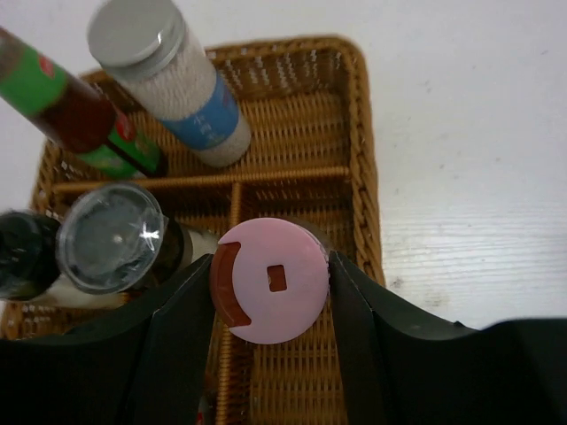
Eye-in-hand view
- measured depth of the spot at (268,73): 32 cm
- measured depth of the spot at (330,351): 27 cm
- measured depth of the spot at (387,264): 28 cm
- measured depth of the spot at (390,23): 36 cm
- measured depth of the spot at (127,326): 7 cm
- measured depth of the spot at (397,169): 31 cm
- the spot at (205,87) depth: 24 cm
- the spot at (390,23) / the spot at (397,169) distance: 17 cm
